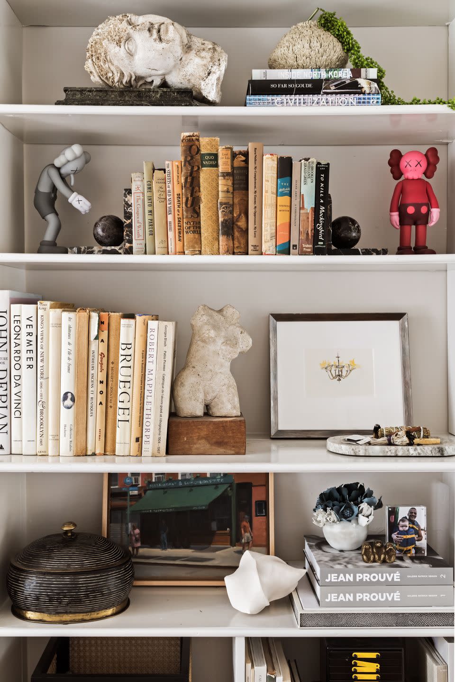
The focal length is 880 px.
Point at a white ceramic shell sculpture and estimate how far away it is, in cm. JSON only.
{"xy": [260, 582], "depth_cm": 214.7}
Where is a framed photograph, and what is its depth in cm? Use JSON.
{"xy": [187, 522], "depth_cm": 237.0}
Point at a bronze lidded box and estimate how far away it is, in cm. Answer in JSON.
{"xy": [70, 578], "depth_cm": 209.2}
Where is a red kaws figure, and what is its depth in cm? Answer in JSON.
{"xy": [413, 197], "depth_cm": 221.7}
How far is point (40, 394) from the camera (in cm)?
211.6
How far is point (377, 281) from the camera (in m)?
2.416
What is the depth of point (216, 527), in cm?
237.2
